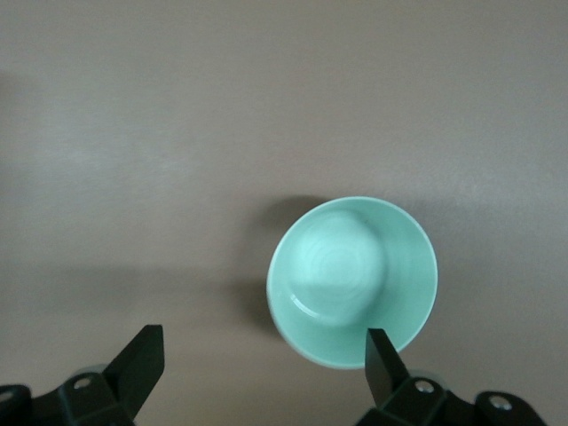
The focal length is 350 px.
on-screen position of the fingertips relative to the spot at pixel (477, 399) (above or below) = Above
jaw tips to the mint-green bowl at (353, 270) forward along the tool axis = 5 in
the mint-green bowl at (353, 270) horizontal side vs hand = Right
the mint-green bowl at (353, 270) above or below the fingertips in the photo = Above
